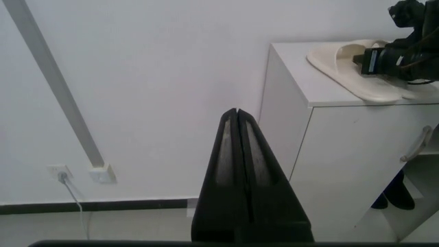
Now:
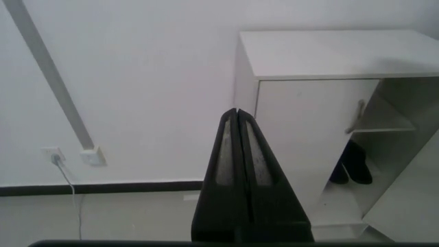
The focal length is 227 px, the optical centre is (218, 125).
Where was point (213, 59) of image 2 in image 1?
[239, 72]
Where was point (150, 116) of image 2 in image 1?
[166, 132]
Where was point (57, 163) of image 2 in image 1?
[64, 181]
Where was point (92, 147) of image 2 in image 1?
[102, 165]
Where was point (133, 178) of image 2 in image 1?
[144, 195]
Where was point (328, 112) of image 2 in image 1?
[386, 140]
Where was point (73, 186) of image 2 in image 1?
[80, 204]
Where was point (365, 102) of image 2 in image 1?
[431, 129]
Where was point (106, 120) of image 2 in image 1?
[118, 137]
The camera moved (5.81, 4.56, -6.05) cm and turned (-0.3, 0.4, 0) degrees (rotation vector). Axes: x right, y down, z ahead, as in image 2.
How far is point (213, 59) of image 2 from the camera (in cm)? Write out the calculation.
Match in image 1: (239, 72)
Lens distortion: small
Corrected for the turn = (239, 72) rotated by (0.3, -0.4, 0) degrees = (237, 71)
Disparity in x = 237 - 213 = 24 px
Pixels from centre = 237 - 218 = 19 px
Depth = (focal length × move right - pixels from centre × move ahead) / disparity = (227 × 5.81 - 19 × (-6.05)) / 24 = (1318.87 - (-114.95)) / 24 = 1433.82 / 24 = 59.7 cm
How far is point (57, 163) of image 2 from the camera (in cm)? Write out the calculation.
Match in image 1: (64, 181)
Lens distortion: small
Corrected for the turn = (64, 181) rotated by (0.3, -0.4, 0) degrees = (62, 180)
Disparity in y = 180 - 163 = 17 px
Pixels from centre = 180 - 125 = 55 px
Depth = (focal length × move down - pixels from centre × move ahead) / disparity = (227 × 4.56 - 55 × (-6.05)) / 17 = (1035.12 - (-332.75)) / 17 = 1367.87 / 17 = 80.5 cm
